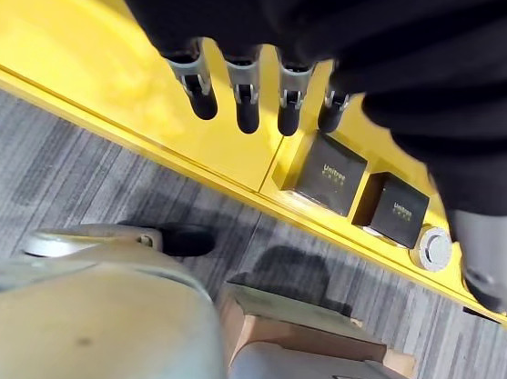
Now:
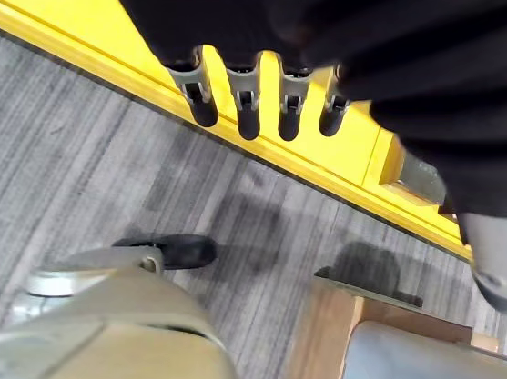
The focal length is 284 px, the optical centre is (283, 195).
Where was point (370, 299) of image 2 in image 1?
[263, 318]
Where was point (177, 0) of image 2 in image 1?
on the gripper
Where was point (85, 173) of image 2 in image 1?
out of view
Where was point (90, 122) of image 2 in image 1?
out of view
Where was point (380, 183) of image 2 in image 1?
[283, 189]
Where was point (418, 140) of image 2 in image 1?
on the gripper
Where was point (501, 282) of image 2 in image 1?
on the gripper
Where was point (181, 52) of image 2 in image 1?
on the gripper
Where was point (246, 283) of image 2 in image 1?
hidden
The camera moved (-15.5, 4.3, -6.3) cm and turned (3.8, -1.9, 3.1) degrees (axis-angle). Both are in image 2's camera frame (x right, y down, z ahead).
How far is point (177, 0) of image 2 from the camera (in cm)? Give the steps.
Match in image 1: it moves with the camera, so can't triangulate
Estimated depth ≈ 6.7 cm
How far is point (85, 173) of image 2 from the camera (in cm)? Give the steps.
Match in image 1: out of view, so can't triangulate
Estimated depth ≈ 51.8 cm
